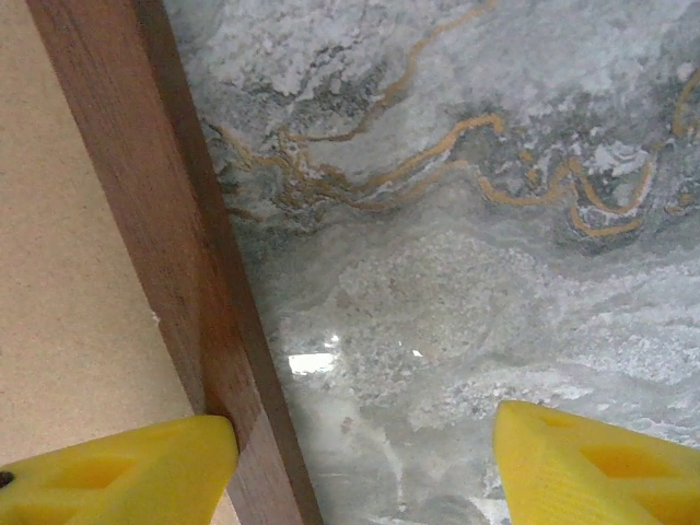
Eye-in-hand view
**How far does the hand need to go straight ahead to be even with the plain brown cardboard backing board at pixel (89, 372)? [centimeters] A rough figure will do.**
1

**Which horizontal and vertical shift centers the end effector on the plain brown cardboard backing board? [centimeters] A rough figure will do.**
6 to the left and 1 up

